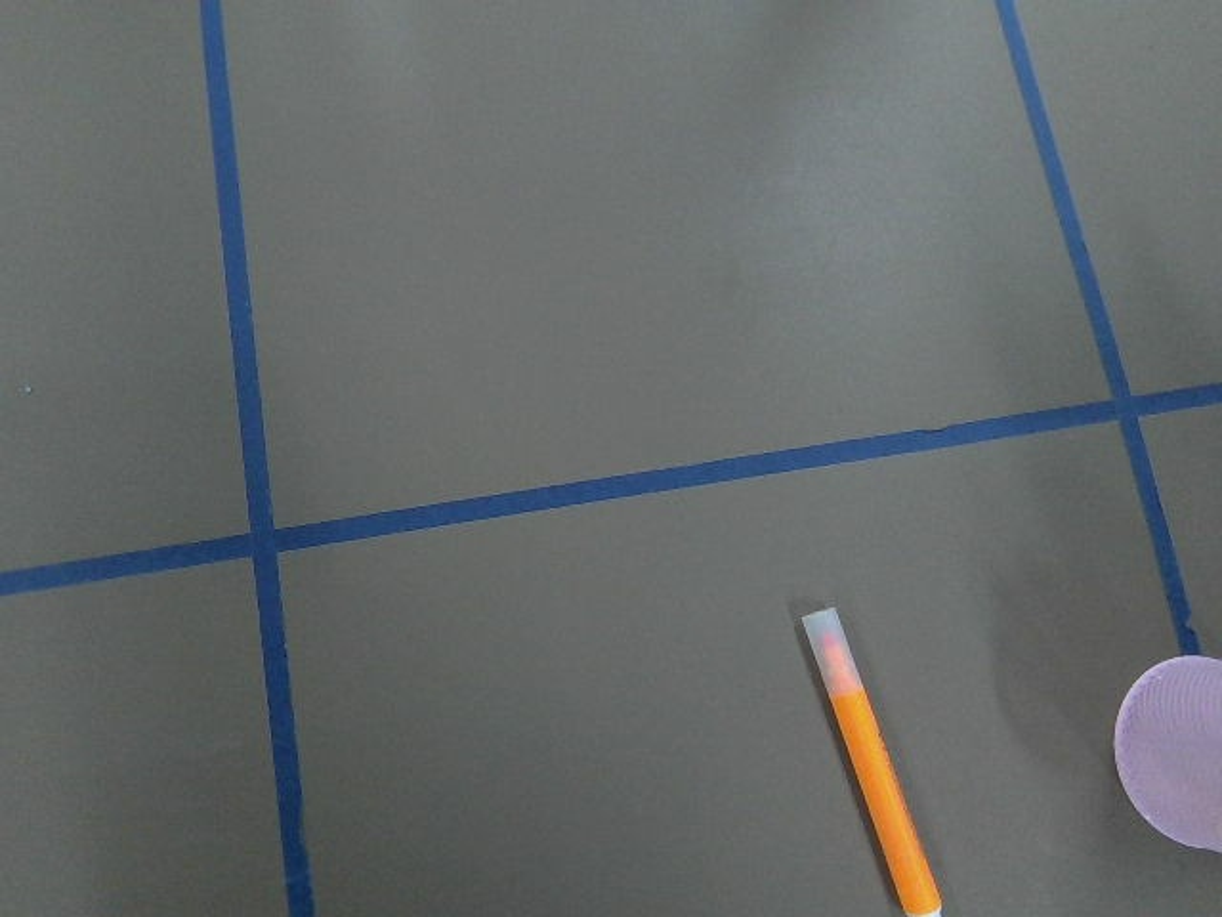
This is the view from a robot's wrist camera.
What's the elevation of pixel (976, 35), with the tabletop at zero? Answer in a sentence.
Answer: It's 0.000 m up.
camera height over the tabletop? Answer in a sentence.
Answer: It's 0.394 m up.
